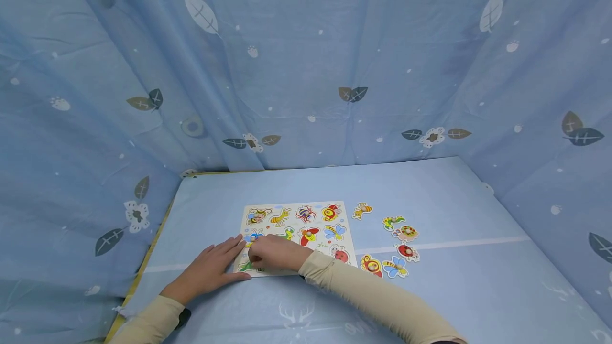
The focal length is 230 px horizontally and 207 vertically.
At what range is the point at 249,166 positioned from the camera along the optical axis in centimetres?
79.2

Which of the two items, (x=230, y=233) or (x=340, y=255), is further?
(x=230, y=233)

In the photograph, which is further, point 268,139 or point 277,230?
point 268,139

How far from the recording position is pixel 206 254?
1.660 ft

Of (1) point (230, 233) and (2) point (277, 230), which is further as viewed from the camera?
(1) point (230, 233)

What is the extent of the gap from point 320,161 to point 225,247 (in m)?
0.429

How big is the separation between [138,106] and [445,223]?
87.4 cm

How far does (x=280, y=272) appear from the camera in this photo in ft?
1.758

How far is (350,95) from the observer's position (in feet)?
1.994

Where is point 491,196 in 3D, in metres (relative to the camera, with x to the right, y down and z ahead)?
(0.567, 0.082, 0.701)

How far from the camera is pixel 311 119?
65.6 cm

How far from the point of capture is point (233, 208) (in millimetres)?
717

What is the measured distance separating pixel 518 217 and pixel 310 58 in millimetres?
736

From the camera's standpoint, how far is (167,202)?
0.676 metres

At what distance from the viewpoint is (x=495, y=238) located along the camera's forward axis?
0.547 meters

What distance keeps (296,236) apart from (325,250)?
8.5 cm

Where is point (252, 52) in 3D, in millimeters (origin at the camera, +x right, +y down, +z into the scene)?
(-126, -299, 508)

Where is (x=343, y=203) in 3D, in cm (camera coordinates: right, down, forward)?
(10.6, 10.5, 68.4)

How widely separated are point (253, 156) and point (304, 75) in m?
0.336

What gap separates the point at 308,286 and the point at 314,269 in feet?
0.442

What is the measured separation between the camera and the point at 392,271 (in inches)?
21.17
